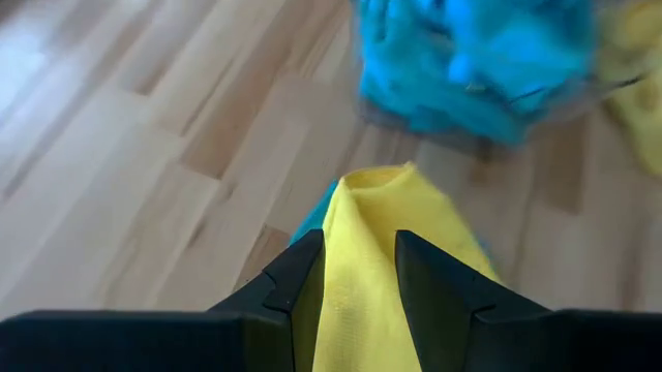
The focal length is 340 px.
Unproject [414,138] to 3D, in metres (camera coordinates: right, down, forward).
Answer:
(0.066, -0.041, 0.274)

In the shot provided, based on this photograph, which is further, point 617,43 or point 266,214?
point 617,43

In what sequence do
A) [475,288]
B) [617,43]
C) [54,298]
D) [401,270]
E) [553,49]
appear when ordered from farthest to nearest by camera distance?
[617,43] > [54,298] > [553,49] > [401,270] > [475,288]

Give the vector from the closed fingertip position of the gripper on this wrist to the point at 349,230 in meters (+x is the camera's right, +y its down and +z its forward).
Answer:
(-0.002, 0.003, 0.066)

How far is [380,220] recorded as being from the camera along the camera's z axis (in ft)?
0.62

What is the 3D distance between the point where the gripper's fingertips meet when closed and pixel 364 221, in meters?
0.07

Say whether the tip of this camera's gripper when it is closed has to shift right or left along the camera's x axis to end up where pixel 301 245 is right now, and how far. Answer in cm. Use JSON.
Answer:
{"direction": "left", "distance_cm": 1.9}

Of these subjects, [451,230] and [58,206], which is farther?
[58,206]

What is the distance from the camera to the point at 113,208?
0.790 ft

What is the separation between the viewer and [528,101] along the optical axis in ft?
0.65

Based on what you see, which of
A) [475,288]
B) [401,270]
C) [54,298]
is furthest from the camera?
[54,298]

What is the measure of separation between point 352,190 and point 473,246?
0.07 meters

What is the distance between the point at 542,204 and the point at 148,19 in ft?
1.24

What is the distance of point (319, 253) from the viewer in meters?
0.09

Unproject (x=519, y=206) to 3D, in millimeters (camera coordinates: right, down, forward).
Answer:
(143, 13, 256)

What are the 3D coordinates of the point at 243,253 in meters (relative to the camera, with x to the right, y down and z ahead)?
(-0.062, 0.045, 0.234)

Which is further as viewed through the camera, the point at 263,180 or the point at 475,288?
the point at 263,180

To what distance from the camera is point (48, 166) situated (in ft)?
0.82

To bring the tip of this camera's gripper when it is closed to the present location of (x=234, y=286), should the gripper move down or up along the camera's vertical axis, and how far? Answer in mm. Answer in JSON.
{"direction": "down", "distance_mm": 47}

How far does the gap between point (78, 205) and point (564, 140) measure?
0.39 m

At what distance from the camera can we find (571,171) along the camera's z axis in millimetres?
270

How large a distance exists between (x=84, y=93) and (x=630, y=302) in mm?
447

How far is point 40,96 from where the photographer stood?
272 millimetres

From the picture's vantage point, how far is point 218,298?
0.22 m

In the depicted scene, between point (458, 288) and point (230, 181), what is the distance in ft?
0.70

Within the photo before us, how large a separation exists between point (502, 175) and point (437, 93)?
97 millimetres

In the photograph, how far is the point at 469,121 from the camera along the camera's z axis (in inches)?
9.26
